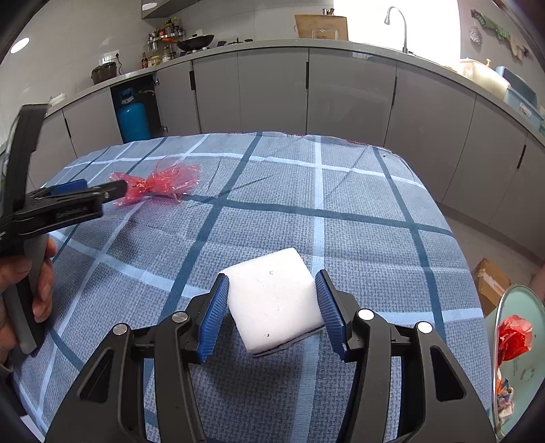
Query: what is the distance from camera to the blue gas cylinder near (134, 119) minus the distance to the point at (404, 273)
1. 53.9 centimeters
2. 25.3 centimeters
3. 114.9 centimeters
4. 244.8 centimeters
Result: 3. 114.9 centimeters
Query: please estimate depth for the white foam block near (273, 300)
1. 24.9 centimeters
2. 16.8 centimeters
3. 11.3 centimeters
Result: 3. 11.3 centimeters
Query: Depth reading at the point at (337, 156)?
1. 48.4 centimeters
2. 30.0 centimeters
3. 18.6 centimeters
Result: 2. 30.0 centimeters
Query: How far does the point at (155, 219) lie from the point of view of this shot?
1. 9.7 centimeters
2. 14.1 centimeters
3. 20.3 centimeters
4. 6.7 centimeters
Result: 3. 20.3 centimeters
